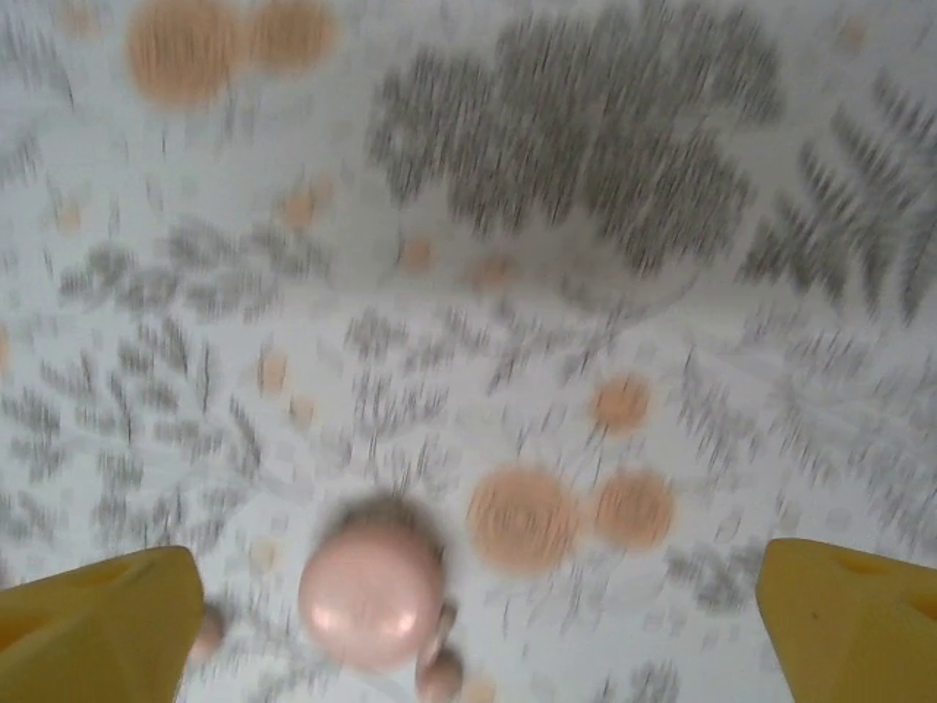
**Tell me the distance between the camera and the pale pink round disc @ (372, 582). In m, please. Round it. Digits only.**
0.20

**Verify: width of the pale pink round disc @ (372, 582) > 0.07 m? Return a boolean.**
false

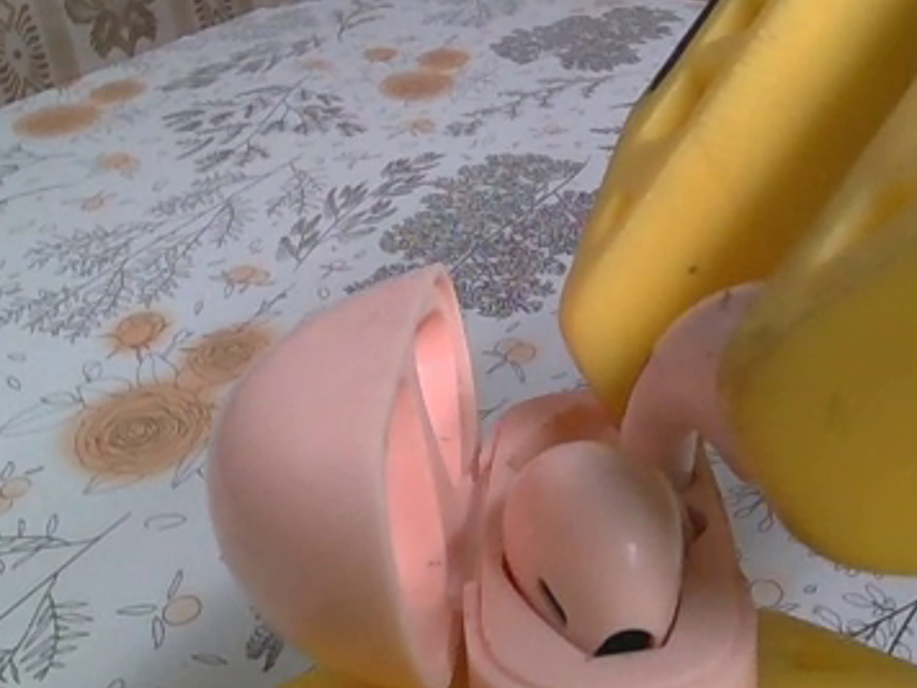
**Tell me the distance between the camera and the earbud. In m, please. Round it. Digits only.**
0.07

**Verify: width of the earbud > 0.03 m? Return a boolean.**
false

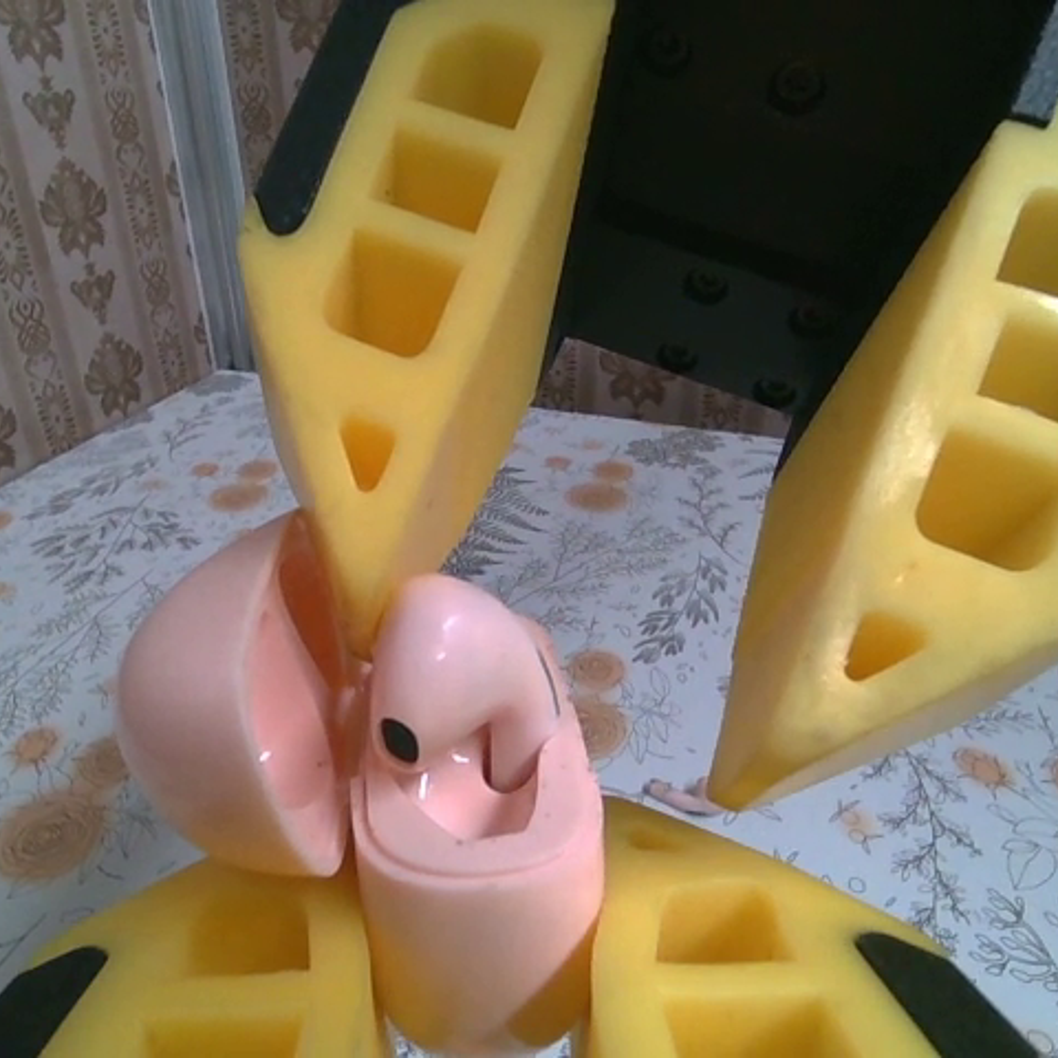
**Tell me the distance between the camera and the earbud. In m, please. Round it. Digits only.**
0.07

